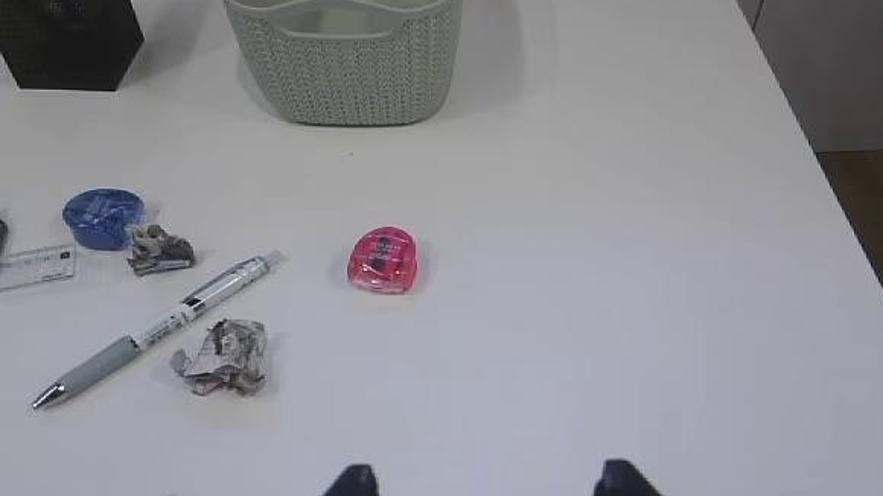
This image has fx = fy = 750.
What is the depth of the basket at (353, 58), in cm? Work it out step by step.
Actual size ≈ 13.4 cm
Edges: (245, 58), (452, 58)
Apparent size = 452 - 245 = 207 px
Depth = focal length × actual size / apparent size = 750 × 13.4 / 207 = 48.6 cm
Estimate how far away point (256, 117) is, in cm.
53.4
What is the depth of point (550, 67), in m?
0.581
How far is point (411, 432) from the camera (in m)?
0.375
